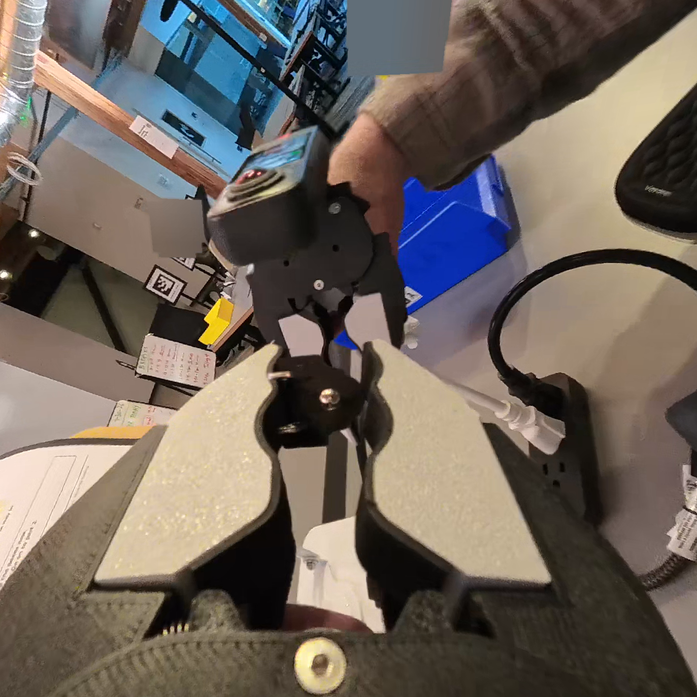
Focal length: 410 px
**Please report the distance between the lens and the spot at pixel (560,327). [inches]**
~15.4 in

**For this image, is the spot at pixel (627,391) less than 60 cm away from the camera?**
Yes

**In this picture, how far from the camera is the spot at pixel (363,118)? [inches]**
~11.1 in

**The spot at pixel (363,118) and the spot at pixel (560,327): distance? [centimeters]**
~25.1 cm

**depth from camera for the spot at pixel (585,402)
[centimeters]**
~33.5 cm

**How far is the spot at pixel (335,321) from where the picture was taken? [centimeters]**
~27.2 cm

